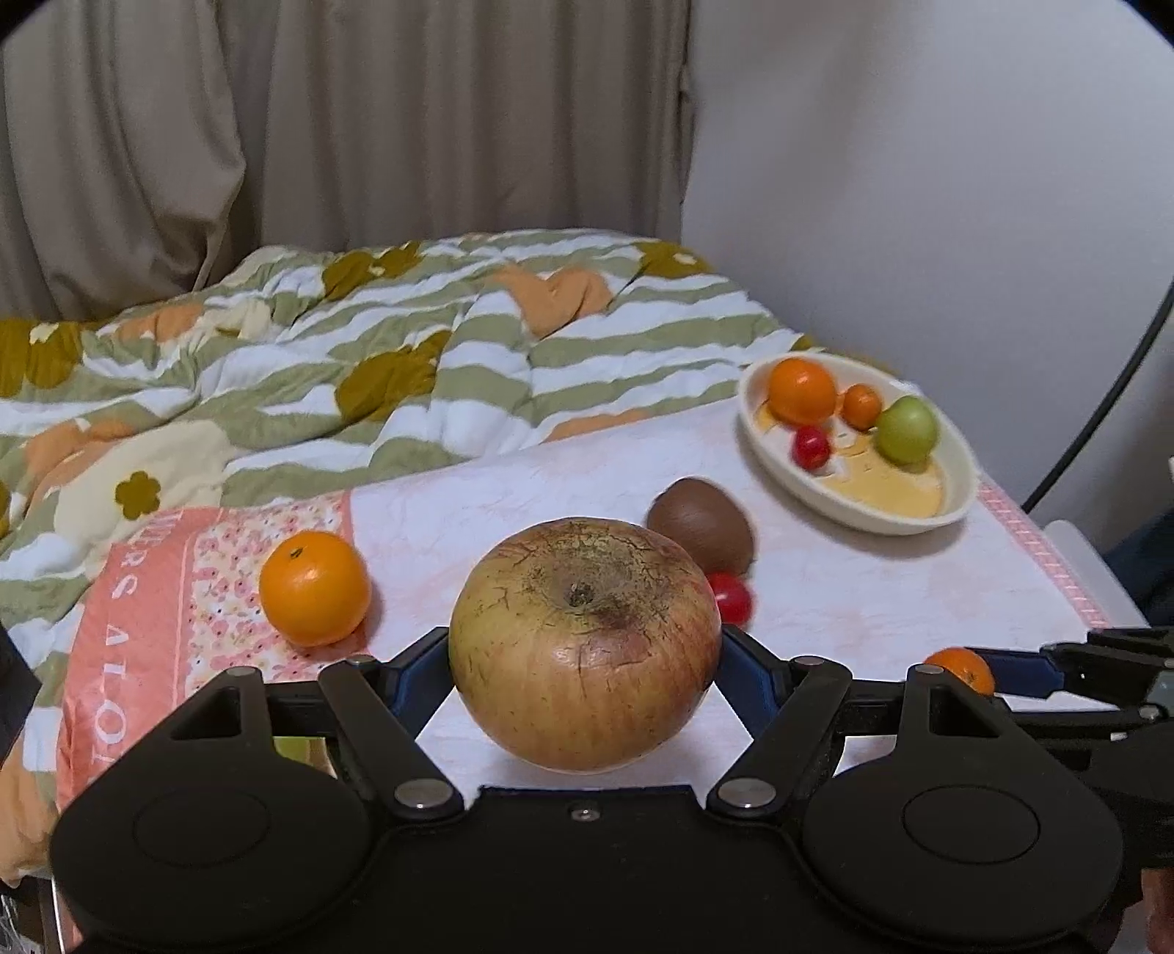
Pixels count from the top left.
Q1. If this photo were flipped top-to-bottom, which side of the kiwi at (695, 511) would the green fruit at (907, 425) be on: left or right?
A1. right

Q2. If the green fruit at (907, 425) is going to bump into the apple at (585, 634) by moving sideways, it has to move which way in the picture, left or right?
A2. left

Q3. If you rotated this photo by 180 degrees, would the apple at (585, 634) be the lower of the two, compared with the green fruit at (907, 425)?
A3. no

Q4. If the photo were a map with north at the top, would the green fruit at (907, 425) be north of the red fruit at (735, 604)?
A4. yes

